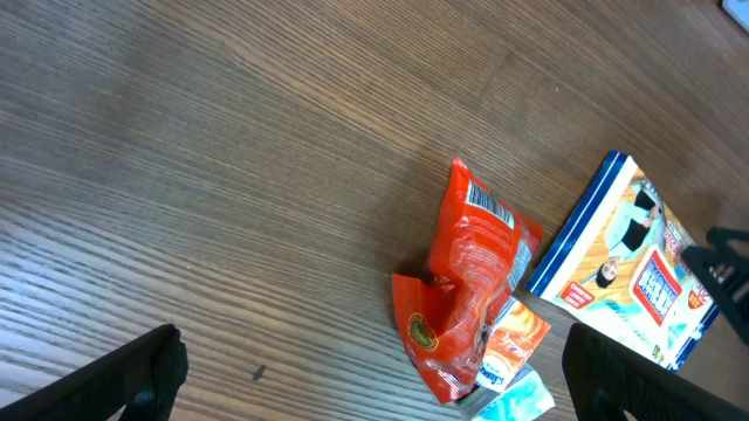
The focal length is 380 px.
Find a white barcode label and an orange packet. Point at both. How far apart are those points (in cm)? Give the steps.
White barcode label: pixel (480, 199), depth ≈ 24.9 cm
Orange packet: pixel (521, 328), depth ≈ 29.5 cm
Offset in the image plane ≈ 10.9 cm
Depth offset = 29.5 - 24.9 = 4.6 cm
Distance = √(offset in the image plane² + depth offset²) = √(10.9² + 4.6²) = 11.8 cm
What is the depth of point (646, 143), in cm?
32.5
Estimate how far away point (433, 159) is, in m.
0.270
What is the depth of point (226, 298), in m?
0.250
